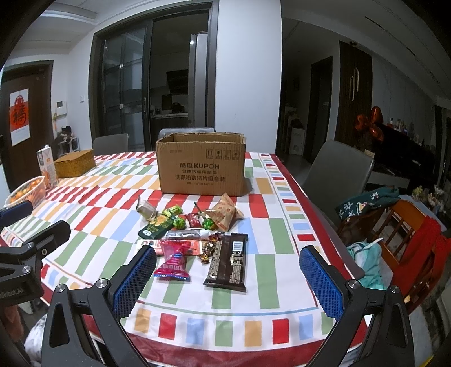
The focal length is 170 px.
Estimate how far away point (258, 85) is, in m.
1.311
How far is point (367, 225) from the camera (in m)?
0.482
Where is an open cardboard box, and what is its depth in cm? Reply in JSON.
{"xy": [201, 166], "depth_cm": 42.9}
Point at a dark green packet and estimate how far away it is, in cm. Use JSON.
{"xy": [156, 228], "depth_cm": 33.1}
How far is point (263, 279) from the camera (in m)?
0.248
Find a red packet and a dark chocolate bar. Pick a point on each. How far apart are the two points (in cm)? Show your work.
Red packet: at (173, 261), depth ≈ 24.2 cm
Dark chocolate bar: at (229, 261), depth ≈ 26.5 cm
Offset across the image ≈ 8.5 cm
Depth offset = 26.5 - 24.2 = 2.3 cm
Straight-line distance = √(offset across the image² + depth offset²) = √(8.5² + 2.3²) = 8.8 cm
